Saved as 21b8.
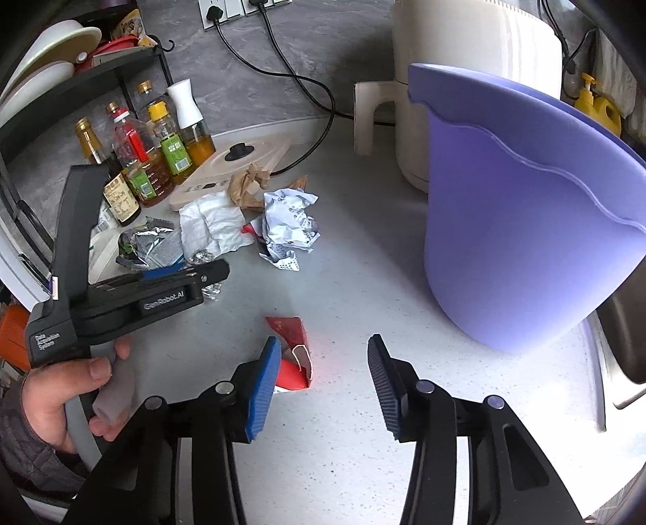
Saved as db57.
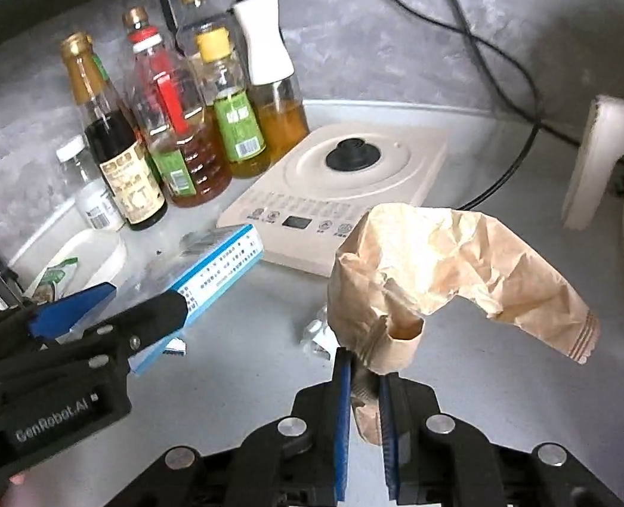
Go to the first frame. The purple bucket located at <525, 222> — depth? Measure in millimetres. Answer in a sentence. The distance from the camera to the purple bucket located at <525, 222> is 70 mm.
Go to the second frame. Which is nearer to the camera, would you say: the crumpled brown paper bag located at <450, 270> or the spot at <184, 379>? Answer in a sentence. Measured from the camera, the closer of the crumpled brown paper bag located at <450, 270> and the spot at <184, 379> is the crumpled brown paper bag located at <450, 270>.
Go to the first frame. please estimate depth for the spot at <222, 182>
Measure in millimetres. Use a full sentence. The distance from the camera to the spot at <222, 182> comes out to 327 mm.
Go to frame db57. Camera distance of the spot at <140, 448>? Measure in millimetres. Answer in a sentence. The estimated depth of the spot at <140, 448> from the camera is 214 mm.
